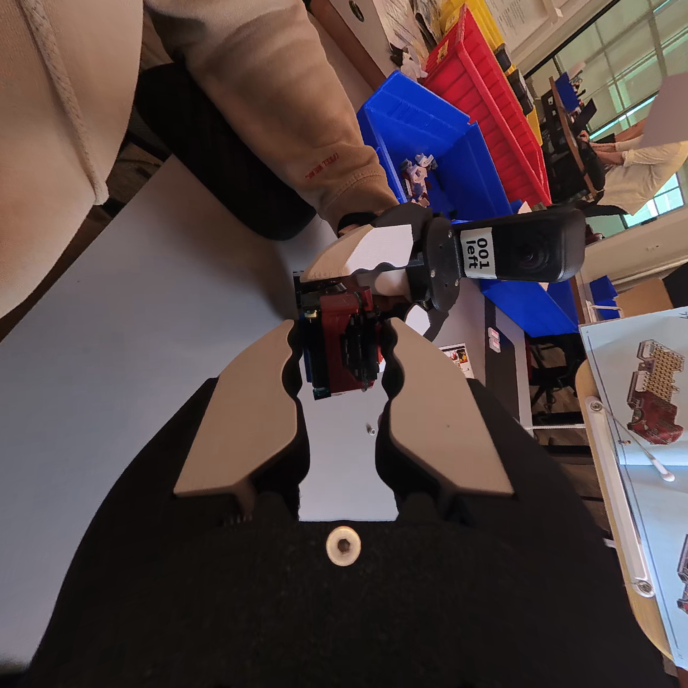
whether pixel (6, 230) is farther from the viewer than pixel (168, 329)
(Y/N)
N
What depth does the camera see pixel (432, 329) at (mm)?
229 mm
Is pixel (520, 129) more in the foreground than pixel (19, 116)? (Y/N)
N
Estimate depth: pixel (352, 457). Use mm.
304 mm
does pixel (169, 19) sit further than 600 mm away from the lens
(Y/N)
N
Length of the straight line joining pixel (169, 19) and pixel (19, 116) (mm)?
187 mm
